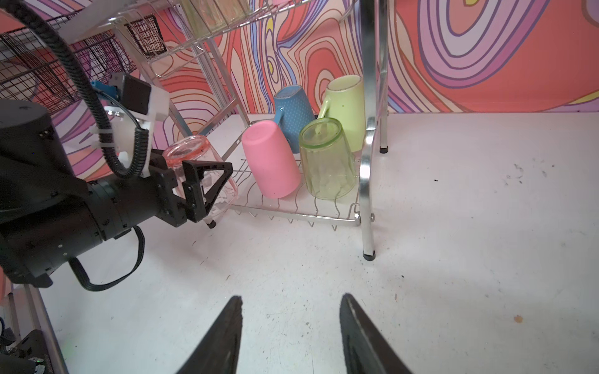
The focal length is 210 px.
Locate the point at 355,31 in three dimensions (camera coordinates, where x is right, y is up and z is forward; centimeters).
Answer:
(16.0, 33.9, 48.8)

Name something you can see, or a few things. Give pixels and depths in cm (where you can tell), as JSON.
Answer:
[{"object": "clear pinkish cup", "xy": [194, 152]}, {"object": "dish rack", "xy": [369, 97], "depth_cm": 21.6}]

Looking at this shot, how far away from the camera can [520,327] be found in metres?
0.21

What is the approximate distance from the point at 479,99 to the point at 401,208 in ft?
1.07

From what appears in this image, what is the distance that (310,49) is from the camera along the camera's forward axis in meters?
0.57

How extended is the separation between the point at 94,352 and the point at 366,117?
19.94 inches

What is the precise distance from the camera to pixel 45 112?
0.14m

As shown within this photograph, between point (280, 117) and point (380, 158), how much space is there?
0.22 meters

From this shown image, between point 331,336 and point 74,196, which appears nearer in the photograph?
point 74,196

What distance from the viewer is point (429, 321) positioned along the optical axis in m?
0.23

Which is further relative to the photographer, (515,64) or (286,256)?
(515,64)

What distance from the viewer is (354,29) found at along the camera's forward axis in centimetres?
48.7

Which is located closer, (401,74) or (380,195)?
(380,195)

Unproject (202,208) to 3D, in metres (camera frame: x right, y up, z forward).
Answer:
(-0.101, -0.025, 0.249)

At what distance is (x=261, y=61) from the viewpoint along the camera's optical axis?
2.195 ft

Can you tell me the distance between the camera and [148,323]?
32.9 cm

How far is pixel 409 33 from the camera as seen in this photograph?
44.0 centimetres

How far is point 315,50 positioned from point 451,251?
531 millimetres
